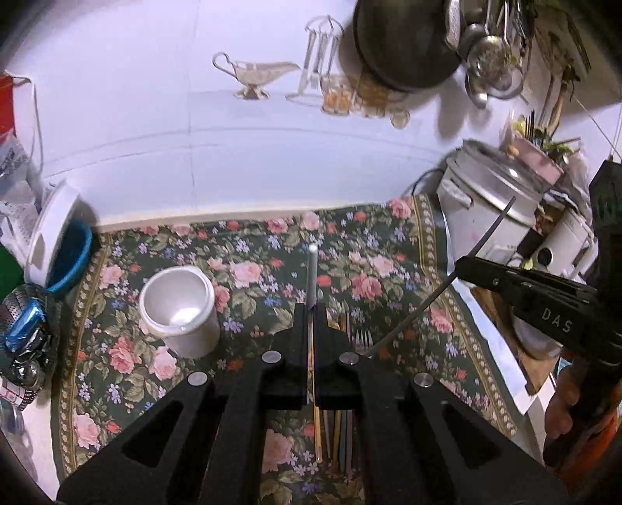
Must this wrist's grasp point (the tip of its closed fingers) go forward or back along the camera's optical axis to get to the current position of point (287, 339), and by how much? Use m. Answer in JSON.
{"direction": "back", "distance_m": 0.038}

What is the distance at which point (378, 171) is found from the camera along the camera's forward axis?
48.5 centimetres

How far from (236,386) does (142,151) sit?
416 millimetres

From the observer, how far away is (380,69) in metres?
0.285

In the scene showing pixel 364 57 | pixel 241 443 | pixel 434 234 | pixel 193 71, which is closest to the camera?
pixel 241 443

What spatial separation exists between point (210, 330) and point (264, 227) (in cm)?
26.0

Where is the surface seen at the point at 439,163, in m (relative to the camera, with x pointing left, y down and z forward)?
(-0.319, -0.216, 0.508)

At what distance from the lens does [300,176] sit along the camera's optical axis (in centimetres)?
44.4

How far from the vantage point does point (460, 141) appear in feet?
1.548

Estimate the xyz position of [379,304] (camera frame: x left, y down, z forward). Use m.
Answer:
(-0.115, 0.092, 0.387)

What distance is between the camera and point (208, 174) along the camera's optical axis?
383 millimetres

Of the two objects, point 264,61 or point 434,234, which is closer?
point 264,61

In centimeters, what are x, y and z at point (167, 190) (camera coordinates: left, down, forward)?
(26.7, -11.1, 37.5)

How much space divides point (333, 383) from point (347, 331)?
27.5cm

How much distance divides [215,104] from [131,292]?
1.094 feet

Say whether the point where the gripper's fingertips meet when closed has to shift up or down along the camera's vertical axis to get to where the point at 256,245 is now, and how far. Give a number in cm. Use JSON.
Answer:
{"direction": "up", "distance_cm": 4.4}

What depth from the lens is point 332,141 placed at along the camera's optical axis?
1.341 ft

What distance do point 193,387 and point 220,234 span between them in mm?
412

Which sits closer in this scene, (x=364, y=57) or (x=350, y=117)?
(x=364, y=57)

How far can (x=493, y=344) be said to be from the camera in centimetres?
34.9

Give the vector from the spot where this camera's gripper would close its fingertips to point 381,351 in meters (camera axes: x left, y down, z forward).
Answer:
(-0.103, 0.114, 0.187)

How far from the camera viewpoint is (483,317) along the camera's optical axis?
39.6 cm

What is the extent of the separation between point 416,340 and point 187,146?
49.6 centimetres

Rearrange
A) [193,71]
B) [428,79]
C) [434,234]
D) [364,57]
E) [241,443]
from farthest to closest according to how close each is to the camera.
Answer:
[434,234] > [428,79] > [364,57] > [193,71] > [241,443]

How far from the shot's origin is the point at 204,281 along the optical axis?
0.256 metres

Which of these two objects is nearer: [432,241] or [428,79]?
[428,79]

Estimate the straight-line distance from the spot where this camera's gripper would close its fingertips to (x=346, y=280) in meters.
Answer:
0.297
